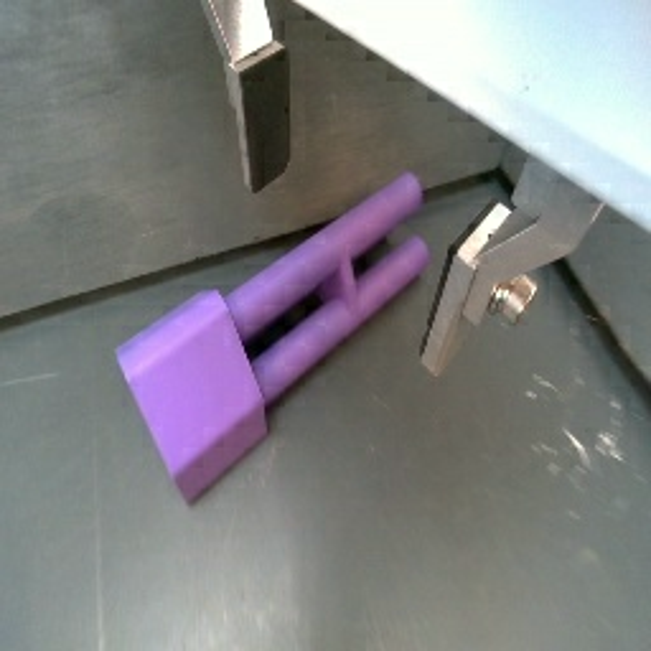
farther from camera: the spot at pixel (286, 548) than the spot at pixel (494, 382)? (yes/no) No
How far from the camera would you say the spot at pixel (542, 217) is? (Unit: m) 0.094 m
Next: the spot at pixel (273, 232) or the spot at pixel (469, 405), which is closer to the camera? The spot at pixel (469, 405)
Which of the spot at pixel (298, 108) and the spot at pixel (354, 489) is at the front, depth-wise? The spot at pixel (354, 489)
